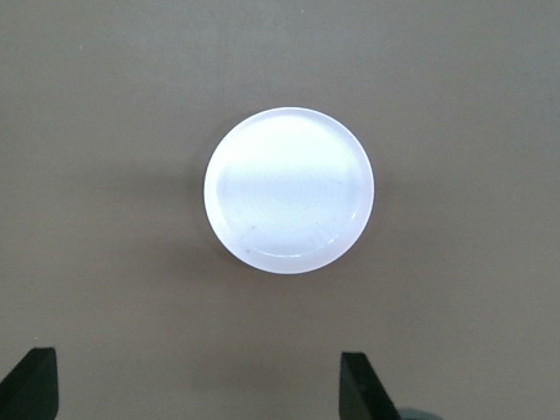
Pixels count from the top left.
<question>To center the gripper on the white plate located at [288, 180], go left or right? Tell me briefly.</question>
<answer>Should be right.</answer>
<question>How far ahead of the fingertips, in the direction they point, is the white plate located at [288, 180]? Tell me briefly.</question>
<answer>Roughly 0.375 metres.</answer>
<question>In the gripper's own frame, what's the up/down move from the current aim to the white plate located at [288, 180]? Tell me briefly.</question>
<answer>Approximately 0.025 metres up.</answer>
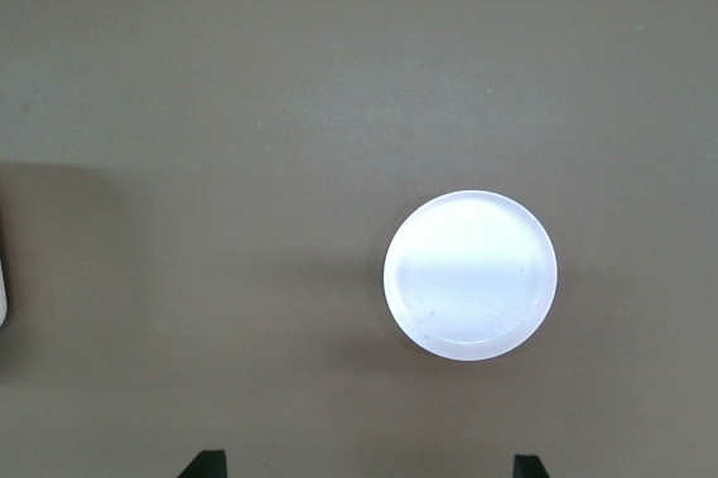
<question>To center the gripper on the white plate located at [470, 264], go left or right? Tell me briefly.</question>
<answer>Should be right.</answer>
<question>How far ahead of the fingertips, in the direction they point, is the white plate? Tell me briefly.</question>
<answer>Roughly 0.372 metres.</answer>
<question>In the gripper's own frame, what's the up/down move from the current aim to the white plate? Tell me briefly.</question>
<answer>Approximately 0.043 metres up.</answer>
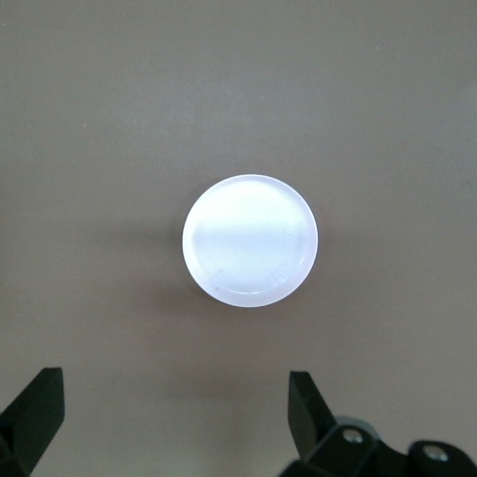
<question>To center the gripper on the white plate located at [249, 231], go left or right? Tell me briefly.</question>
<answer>Should be right.</answer>
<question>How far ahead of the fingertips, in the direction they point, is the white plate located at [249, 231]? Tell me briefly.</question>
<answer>Roughly 0.375 metres.</answer>
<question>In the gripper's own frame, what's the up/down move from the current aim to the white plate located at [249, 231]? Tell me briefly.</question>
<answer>Approximately 0.029 metres up.</answer>
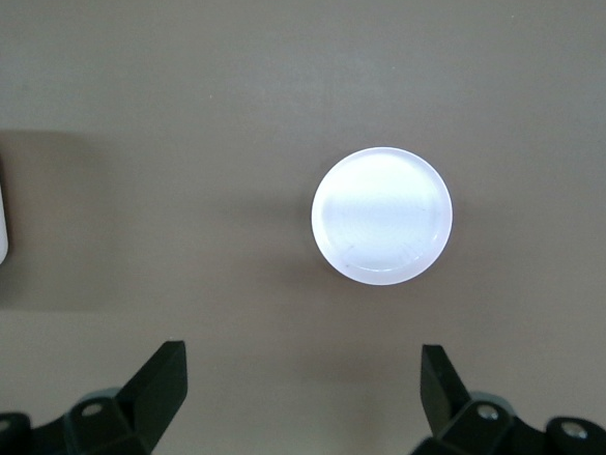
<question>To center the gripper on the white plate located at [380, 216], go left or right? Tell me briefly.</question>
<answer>Should be right.</answer>
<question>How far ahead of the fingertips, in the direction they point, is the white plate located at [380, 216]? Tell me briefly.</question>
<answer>Roughly 0.378 metres.</answer>
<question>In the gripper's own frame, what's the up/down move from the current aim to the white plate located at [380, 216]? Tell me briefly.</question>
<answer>Approximately 0.005 metres up.</answer>
